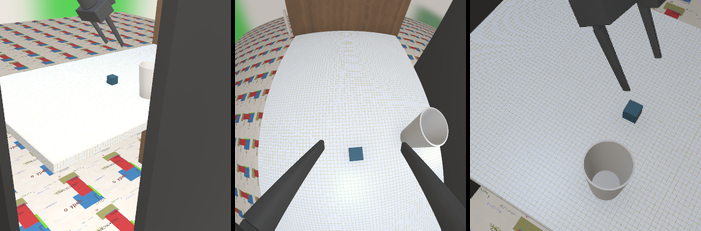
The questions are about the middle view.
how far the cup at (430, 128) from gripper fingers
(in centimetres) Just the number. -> 19.9
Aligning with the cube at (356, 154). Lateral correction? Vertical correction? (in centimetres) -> left: 1.4; down: 6.6
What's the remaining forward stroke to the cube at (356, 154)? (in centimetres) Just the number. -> 8.9
